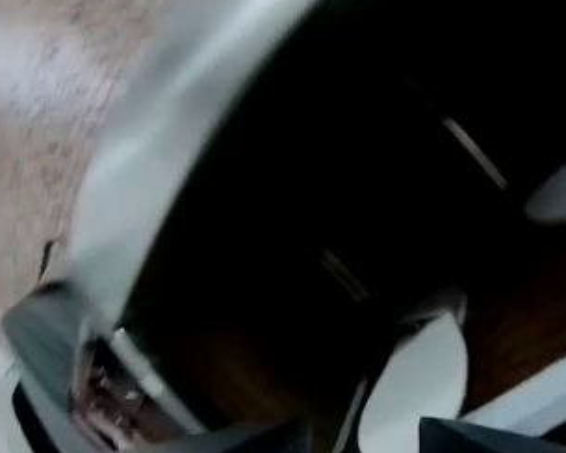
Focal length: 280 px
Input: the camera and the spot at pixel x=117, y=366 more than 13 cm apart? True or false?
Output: True.
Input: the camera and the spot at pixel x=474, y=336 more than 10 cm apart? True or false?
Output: True.
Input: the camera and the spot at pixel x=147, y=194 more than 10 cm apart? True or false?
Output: True.
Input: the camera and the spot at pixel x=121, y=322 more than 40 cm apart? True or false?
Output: False.
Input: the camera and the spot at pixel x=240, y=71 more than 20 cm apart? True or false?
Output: False.
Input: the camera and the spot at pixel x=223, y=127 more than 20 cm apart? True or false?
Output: False.
